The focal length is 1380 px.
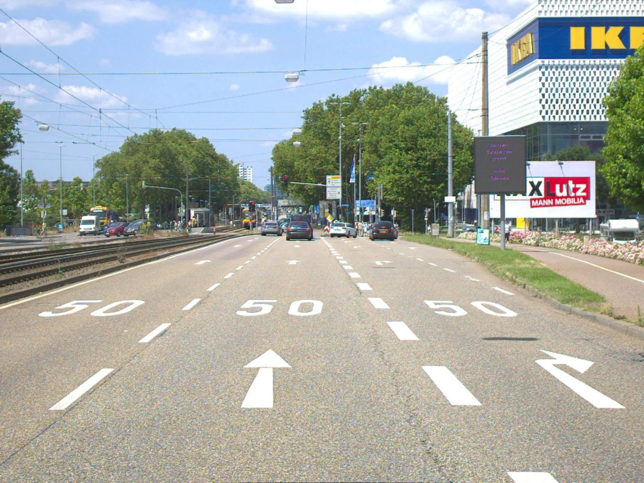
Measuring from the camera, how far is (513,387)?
42.9ft

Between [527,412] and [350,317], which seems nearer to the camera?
[527,412]

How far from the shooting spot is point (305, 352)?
1621 cm

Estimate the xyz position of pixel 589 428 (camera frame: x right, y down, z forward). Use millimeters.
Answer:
(2042, 1417, 10521)

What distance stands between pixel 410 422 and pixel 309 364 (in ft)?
13.9

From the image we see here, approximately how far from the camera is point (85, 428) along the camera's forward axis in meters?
10.5

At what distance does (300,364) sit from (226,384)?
190 cm

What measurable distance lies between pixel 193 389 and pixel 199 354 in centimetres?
327

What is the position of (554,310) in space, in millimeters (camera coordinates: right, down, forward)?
(4011, 1195, 23819)

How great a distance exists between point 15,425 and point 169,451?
1768mm

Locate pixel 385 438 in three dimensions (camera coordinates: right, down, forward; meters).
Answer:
(0.46, 1.41, 9.93)

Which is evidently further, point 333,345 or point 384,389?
point 333,345

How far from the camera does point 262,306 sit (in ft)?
79.9

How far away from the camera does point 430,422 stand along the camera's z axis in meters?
10.8

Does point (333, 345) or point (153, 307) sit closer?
point (333, 345)

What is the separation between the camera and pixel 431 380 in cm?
1346

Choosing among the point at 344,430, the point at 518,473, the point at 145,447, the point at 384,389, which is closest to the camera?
the point at 518,473

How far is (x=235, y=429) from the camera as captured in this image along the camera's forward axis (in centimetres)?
1048

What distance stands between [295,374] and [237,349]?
8.63 feet

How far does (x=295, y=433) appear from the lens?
1021cm

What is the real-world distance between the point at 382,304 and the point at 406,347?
26.4ft

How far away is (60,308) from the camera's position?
78.5 ft

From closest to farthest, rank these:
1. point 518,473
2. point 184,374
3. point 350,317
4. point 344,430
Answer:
point 518,473 → point 344,430 → point 184,374 → point 350,317
